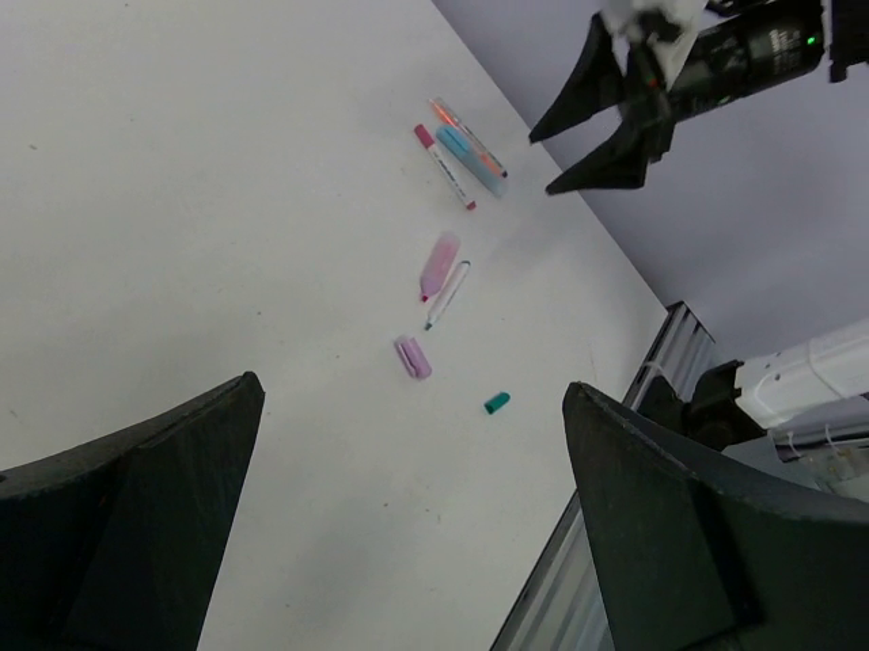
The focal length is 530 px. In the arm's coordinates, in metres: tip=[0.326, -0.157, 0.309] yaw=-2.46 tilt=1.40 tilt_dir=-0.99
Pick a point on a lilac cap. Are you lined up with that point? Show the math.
Lilac cap: pixel (414, 360)
Where the gripper would land, going straight down: (202, 521)
Gap right in the picture ≈ 0.159 m
Gap up in the picture ≈ 0.162 m
Picture right, in the arm's axes = (cos(yaw), sin(yaw)) = (cos(-2.46), sin(-2.46)) = (-0.777, -0.630)
Picture up, in the arm's axes = (-sin(yaw), cos(yaw)) = (0.630, -0.777)
Move = gap right · picture right + gap up · picture up = 0.159 · (-0.777, -0.630) + 0.162 · (0.630, -0.777) = (-0.021, -0.226) m
Goal = tip + move = (0.326, -0.157) + (-0.021, -0.226) = (0.305, -0.383) m
Length of the move = √((-0.021)² + (-0.226)²) = 0.227 m
Lined up (within 0.02 m)? 0.227 ≥ 0.02, so no
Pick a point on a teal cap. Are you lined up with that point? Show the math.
Teal cap: pixel (503, 399)
Where the gripper would land, going straight down: (202, 521)
Gap right in the picture ≈ 0.276 m
Gap up in the picture ≈ 0.150 m
Picture right, in the arm's axes = (cos(yaw), sin(yaw)) = (cos(-2.46), sin(-2.46)) = (-0.777, -0.630)
Picture up, in the arm's axes = (-sin(yaw), cos(yaw)) = (0.630, -0.777)
Move = gap right · picture right + gap up · picture up = 0.276 · (-0.777, -0.630) + 0.150 · (0.630, -0.777) = (-0.120, -0.290) m
Goal = tip + move = (0.326, -0.157) + (-0.120, -0.290) = (0.206, -0.447) m
Length of the move = √((-0.120)² + (-0.290)²) = 0.314 m
Lined up (within 0.02 m)? 0.314 ≥ 0.02, so no
